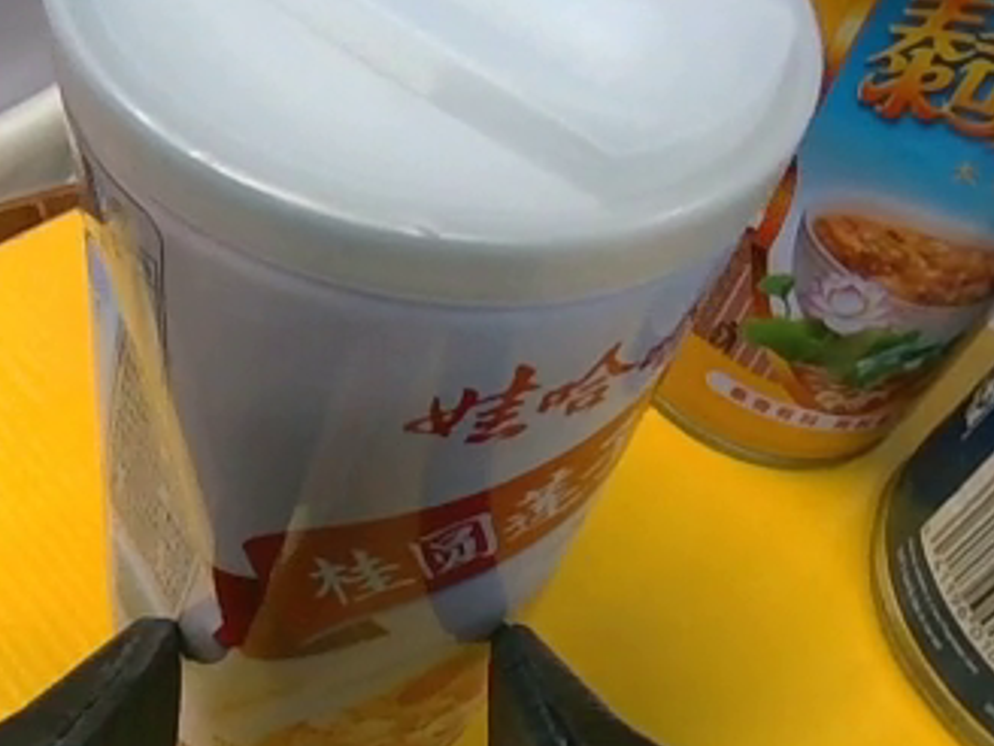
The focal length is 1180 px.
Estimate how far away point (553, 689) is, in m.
0.117
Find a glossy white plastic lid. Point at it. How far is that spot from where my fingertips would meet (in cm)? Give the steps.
Where the fingertips would meet: pixel (331, 653), depth ~ 14.9 cm
Glossy white plastic lid: pixel (428, 37), depth ~ 8.8 cm
Forward = object depth - fingertip depth = 8.8 - 14.9 = -6.1 cm
Right of the fingertips ~ 1.0 cm
Down from the fingertips ~ -5.4 cm
Straight-line distance = sqrt(forward**2 + right**2 + down**2) = sqrt((-6.1)**2 + 1.0**2 + (-5.4)**2) = 8.2 cm
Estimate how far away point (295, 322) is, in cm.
8.8
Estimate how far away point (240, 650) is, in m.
0.139
